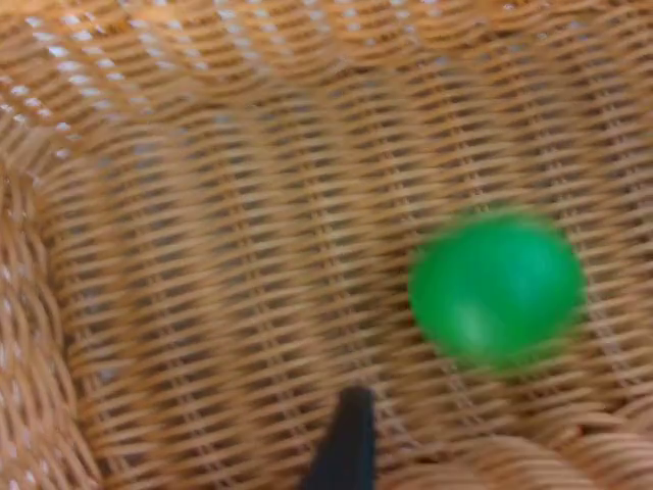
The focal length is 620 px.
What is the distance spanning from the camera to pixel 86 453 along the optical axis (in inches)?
7.23

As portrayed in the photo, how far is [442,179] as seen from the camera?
0.202m

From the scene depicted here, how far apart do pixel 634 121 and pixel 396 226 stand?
0.279ft

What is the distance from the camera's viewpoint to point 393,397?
0.188 meters

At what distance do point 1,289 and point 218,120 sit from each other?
84 mm

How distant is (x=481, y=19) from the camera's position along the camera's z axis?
0.683ft

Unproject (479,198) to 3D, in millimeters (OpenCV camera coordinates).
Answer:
(48, -18, 201)

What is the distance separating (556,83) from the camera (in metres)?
0.208

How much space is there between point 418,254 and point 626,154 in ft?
0.247

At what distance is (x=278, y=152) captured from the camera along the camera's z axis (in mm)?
205

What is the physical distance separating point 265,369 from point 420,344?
4.8cm

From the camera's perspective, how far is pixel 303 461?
0.184 meters

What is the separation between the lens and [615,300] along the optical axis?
0.636 ft

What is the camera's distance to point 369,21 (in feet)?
0.659

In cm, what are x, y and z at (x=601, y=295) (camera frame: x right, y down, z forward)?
(8.3, 1.2, 19.4)

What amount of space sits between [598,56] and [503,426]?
125 millimetres

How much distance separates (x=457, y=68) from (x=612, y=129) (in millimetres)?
54

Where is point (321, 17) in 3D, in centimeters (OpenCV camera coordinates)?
(-0.3, -7.4, 19.7)
